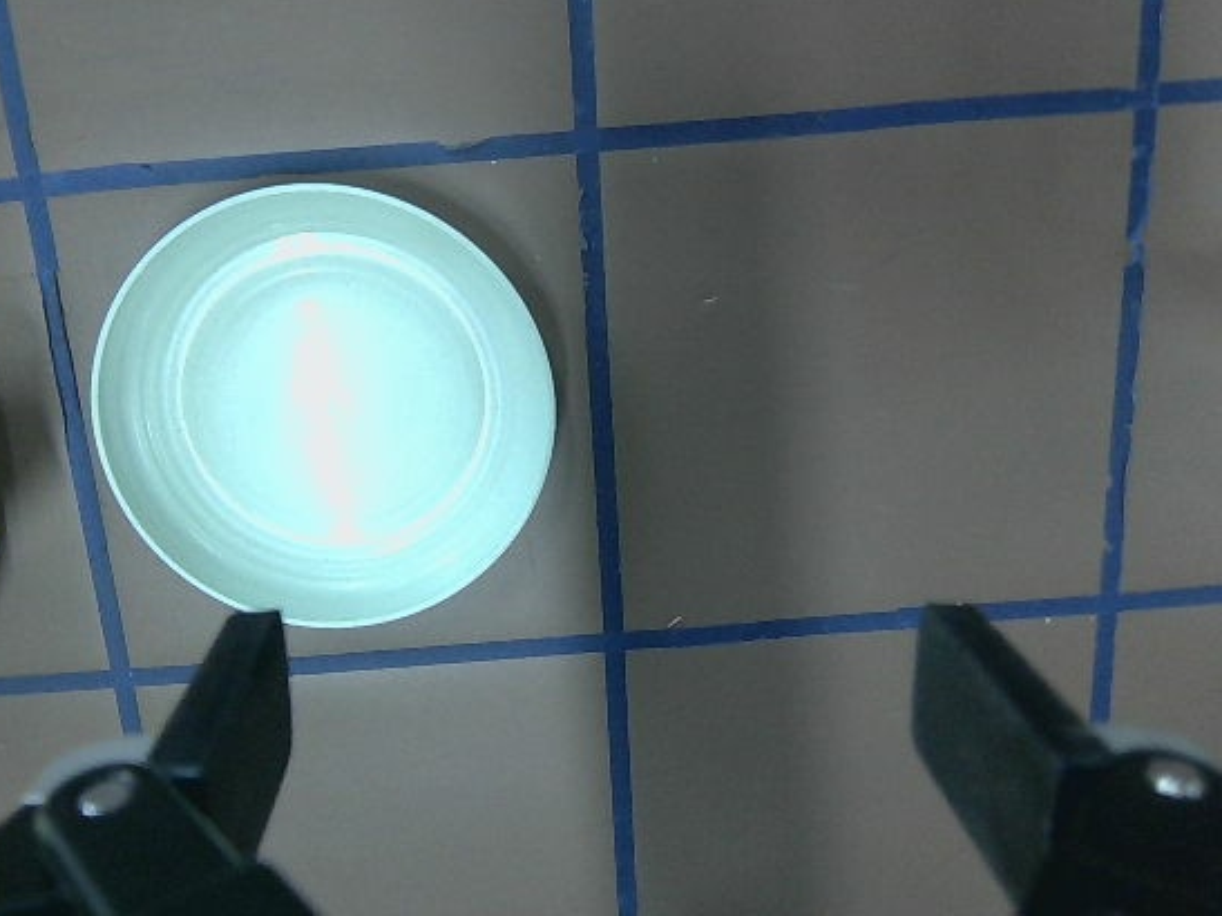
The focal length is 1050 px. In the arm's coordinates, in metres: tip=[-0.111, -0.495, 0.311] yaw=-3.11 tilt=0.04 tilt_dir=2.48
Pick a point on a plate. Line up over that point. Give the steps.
Plate: at (325, 407)
Spot straight below the gripper: (546, 304)
Offset right in the picture ≈ -0.099 m
Offset up in the picture ≈ -0.044 m
Picture right, in the arm's axes = (cos(yaw), sin(yaw)) = (cos(-3.11), sin(-3.11)) = (-1.000, -0.032)
Picture up, in the arm's axes = (-sin(yaw), cos(yaw)) = (0.032, -1.000)
Move = offset right × picture right + offset up × picture up = -0.099 × (-1.000, -0.032) + (-0.044) × (0.032, -1.000) = (0.098, 0.047) m
New position = tip + move = (-0.111, -0.495) + (0.098, 0.047) = (-0.013, -0.448) m
Distance to move = √(0.098² + 0.047²) = 0.109 m
Lined up to begin with (within 0.02 m)? 0.109 ≥ 0.02, so no
